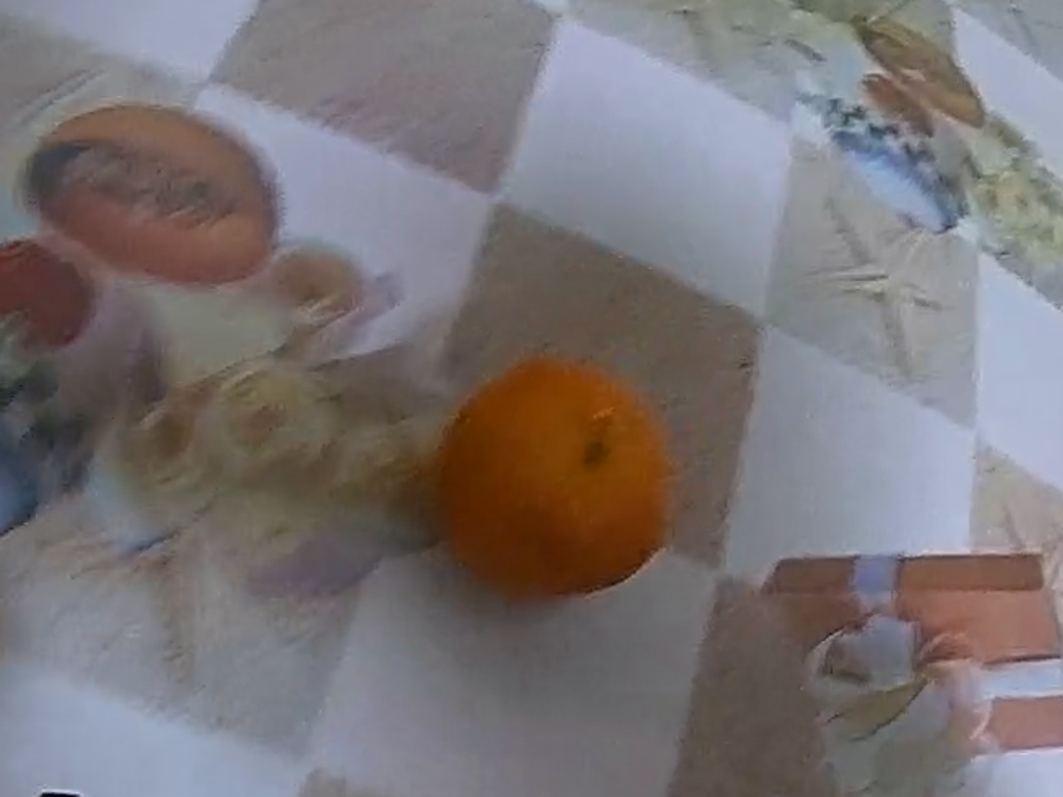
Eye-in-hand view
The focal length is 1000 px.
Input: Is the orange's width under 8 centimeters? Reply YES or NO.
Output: YES
